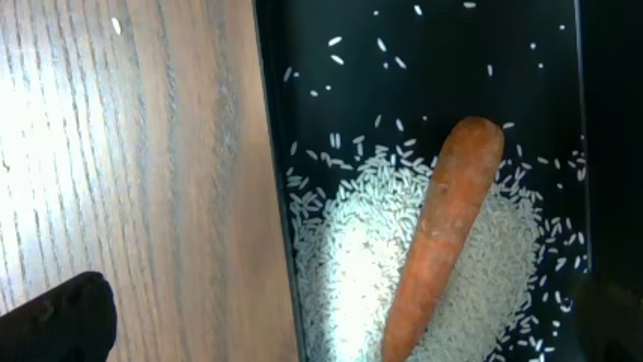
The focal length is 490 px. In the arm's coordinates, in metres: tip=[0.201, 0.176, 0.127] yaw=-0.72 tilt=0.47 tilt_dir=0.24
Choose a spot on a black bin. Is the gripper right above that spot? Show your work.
Black bin: at (279, 77)
Going straight down, the gripper lands at: (252, 170)
Gap right in the picture: about 0.011 m
Gap up in the picture: about 0.043 m
Picture right, in the arm's axes = (cos(yaw), sin(yaw)) = (cos(-0.72), sin(-0.72)) = (0.752, -0.659)
Picture up, in the arm's axes = (-sin(yaw), cos(yaw)) = (0.659, 0.752)
Move = gap right * picture right + gap up * picture up = 0.011 * (0.752, -0.659) + 0.043 * (0.659, 0.752) = (0.037, 0.025) m
New position = tip + move = (0.201, 0.176) + (0.037, 0.025) = (0.238, 0.201) m
Distance to move = sqrt(0.037^2 + 0.025^2) = 0.045 m
Lined up (within 0.02 m)? 0.045 >= 0.02, so no
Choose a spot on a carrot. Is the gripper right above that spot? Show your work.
Carrot: at (440, 227)
Going straight down, the gripper lands at: (252, 170)
Gap right in the picture: about 0.083 m
Gap up in the picture: about -0.025 m
Picture right, in the arm's axes = (cos(yaw), sin(yaw)) = (cos(-0.72), sin(-0.72)) = (0.752, -0.659)
Picture up, in the arm's axes = (-sin(yaw), cos(yaw)) = (0.659, 0.752)
Move = gap right * picture right + gap up * picture up = 0.083 * (0.752, -0.659) + (-0.025) * (0.659, 0.752) = (0.046, -0.073) m
New position = tip + move = (0.201, 0.176) + (0.046, -0.073) = (0.247, 0.103) m
Distance to move = sqrt(0.046^2 + (-0.073)^2) = 0.086 m
Lined up (within 0.02 m)? 0.086 >= 0.02, so no
